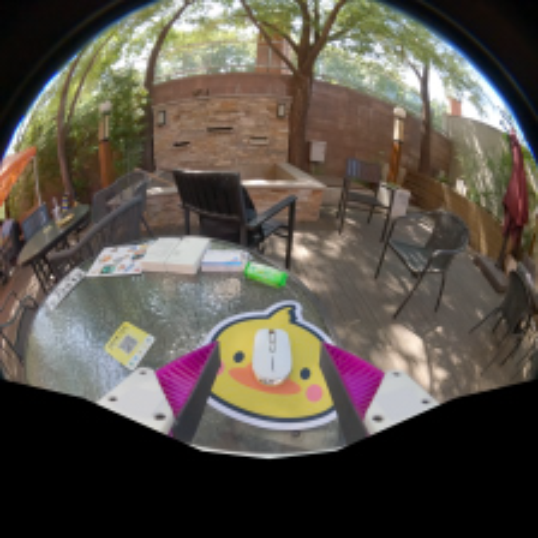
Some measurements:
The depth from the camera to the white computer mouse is 28 centimeters.
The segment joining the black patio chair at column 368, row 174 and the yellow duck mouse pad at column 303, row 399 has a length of 268 centimeters.
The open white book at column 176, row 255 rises 3 centimeters from the table.
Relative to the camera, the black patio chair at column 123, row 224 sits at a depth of 75 centimeters.
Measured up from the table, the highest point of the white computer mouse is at 3 centimeters.
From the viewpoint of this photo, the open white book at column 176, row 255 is 47 centimeters away.
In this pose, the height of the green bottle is 2 centimeters.
